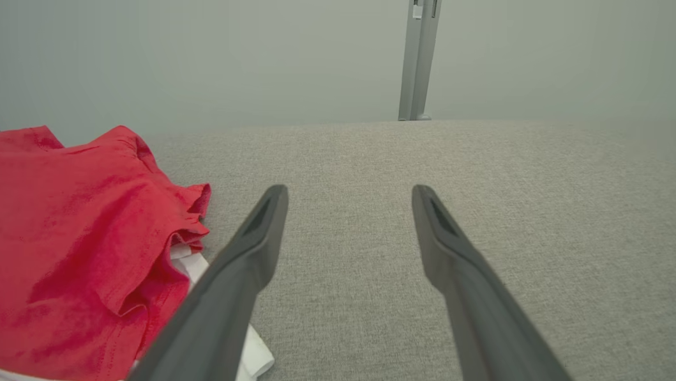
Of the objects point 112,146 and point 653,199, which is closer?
point 112,146

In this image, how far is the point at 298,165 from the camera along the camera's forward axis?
1.081 ft

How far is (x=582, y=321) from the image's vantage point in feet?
0.630

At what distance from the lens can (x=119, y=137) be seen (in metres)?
0.246

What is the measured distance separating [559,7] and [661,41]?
27.2 cm

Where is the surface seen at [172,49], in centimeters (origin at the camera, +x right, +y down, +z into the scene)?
(-31.7, -27.0, 58.1)

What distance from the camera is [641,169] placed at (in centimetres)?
32.3

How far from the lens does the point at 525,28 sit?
1.919 feet

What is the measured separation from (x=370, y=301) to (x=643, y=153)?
1.282 feet

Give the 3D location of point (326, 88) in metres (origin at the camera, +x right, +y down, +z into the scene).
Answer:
(-0.024, -0.221, 0.668)

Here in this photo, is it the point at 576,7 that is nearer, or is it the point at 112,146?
the point at 112,146

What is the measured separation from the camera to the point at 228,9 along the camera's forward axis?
555 millimetres

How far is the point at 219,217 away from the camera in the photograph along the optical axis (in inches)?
10.47

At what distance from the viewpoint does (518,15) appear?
570mm

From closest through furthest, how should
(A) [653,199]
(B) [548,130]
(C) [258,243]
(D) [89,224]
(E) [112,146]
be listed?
(C) [258,243] < (D) [89,224] < (E) [112,146] < (A) [653,199] < (B) [548,130]

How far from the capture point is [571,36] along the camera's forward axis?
1.963ft

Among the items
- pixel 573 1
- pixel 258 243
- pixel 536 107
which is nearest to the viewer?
pixel 258 243

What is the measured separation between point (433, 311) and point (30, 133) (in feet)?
1.098

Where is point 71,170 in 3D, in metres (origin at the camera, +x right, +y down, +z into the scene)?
(-0.185, -0.014, 0.211)

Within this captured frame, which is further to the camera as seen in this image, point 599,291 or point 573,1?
point 573,1

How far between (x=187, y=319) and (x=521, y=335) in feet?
0.223

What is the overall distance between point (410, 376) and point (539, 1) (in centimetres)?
68.8

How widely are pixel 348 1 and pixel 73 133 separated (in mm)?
640
